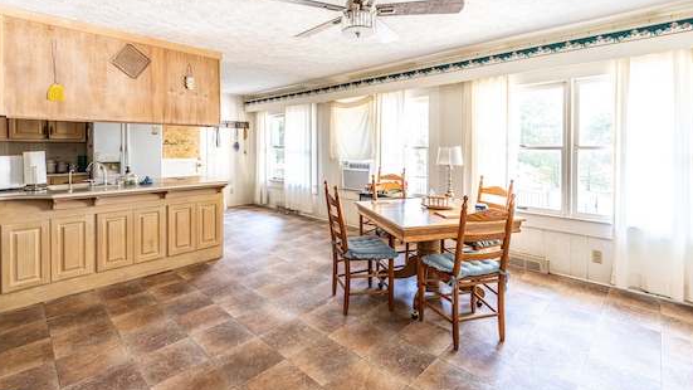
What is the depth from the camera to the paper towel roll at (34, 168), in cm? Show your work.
Edge pixels: (34, 150), (34, 185)
Physical size parallel to the image plane: about 32.1 cm
Size in pixels = 185 - 150 = 35 px
Focal length: about 340 px
Distance from the camera = focal length * physical size / size in pixels = 340 * 32.1 / 35 = 311.8 cm
